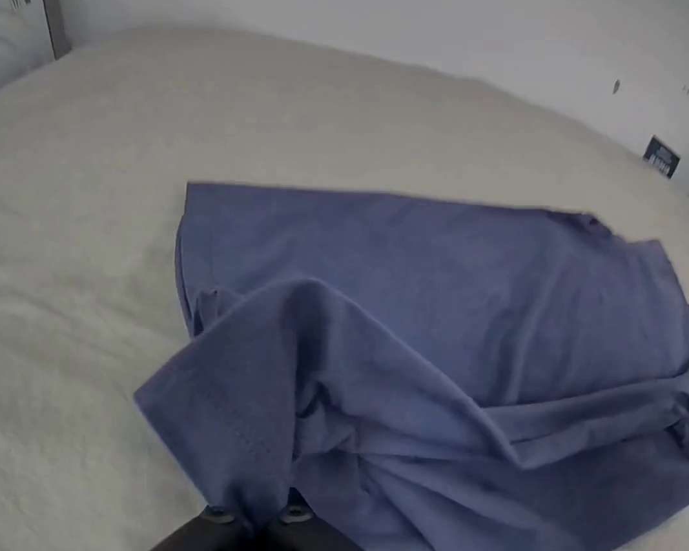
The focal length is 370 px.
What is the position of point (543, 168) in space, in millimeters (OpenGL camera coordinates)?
(313, 170, -514)

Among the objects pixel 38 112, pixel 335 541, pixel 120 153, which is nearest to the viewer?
pixel 335 541

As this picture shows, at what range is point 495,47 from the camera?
815 mm

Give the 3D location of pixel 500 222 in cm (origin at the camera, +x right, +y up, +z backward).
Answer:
(15.6, 5.5, -34.8)

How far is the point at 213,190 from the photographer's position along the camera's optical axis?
11.14 inches

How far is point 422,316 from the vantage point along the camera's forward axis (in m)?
0.245

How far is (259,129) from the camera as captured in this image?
14.75 inches

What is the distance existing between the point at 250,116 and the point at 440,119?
0.294 meters

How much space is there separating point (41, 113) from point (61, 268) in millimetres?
334

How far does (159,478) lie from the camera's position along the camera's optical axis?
0.141m

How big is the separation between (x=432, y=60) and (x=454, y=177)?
0.660 metres

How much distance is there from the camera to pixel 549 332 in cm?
26.5

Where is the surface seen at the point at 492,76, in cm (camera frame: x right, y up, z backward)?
(42.1, 53.7, -87.2)

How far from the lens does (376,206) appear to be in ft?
1.027

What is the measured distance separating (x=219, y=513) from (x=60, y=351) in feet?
0.532

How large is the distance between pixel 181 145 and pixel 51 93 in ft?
1.051

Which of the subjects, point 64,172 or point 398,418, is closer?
point 398,418

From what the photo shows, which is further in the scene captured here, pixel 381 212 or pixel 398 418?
pixel 381 212

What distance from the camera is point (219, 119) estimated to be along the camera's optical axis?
379 mm

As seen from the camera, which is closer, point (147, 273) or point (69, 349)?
point (69, 349)

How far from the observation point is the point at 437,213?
1.081 ft

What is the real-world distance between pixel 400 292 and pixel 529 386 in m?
0.112

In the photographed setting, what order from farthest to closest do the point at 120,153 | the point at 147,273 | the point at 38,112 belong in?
the point at 38,112 > the point at 120,153 > the point at 147,273
